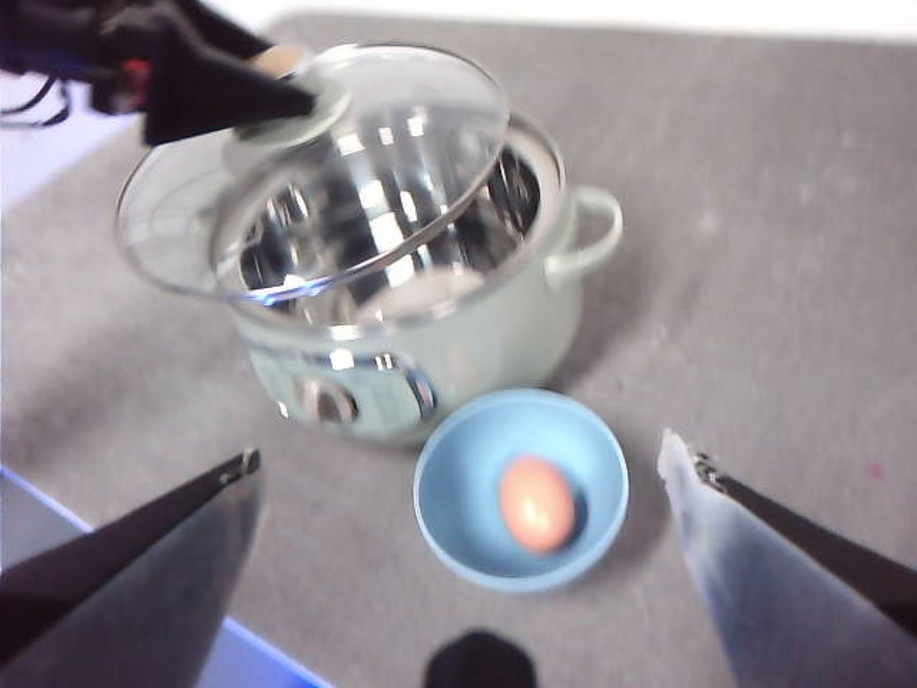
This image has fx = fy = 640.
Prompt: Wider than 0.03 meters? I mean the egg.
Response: Yes

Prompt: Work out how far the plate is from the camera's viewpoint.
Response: 0.396 meters

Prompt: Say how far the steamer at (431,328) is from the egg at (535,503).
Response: 0.116 meters

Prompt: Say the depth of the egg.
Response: 0.368 meters

